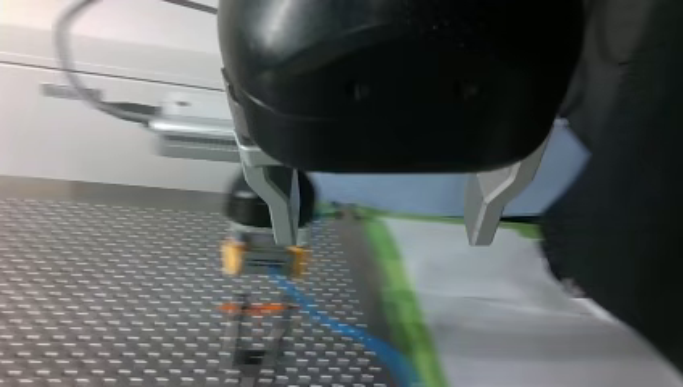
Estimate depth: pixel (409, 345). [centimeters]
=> 50.6cm, roughly.
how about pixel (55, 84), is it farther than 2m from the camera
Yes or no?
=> No
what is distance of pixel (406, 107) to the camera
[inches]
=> Estimated at 3.2in.
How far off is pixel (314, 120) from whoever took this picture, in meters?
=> That's 0.083m.
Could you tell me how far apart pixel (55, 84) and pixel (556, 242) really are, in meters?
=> Approximately 1.020m.
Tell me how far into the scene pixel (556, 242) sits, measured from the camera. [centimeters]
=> It's about 78.6cm away.
